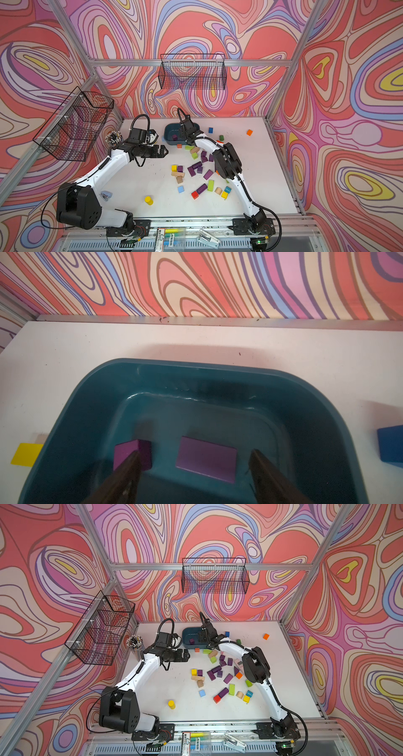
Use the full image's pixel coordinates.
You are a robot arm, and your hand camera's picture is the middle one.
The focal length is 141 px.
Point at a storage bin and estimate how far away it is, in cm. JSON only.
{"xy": [217, 374], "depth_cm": 13.9}
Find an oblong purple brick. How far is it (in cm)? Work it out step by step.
Position in the image: (206, 459)
Edges: (178, 452), (236, 466)
Span in the image = √((236 − 178)² + (466 − 452)²) = 60 px
Actual span ≈ 6.1 cm
Distance from the camera = focal length × actual span / span in the image = 141 × 6.1 / 60 = 14.3 cm
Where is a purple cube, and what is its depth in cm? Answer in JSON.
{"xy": [123, 452], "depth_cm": 15.2}
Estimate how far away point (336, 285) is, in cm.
19.2
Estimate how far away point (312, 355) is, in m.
0.19
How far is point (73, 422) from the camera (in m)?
0.16
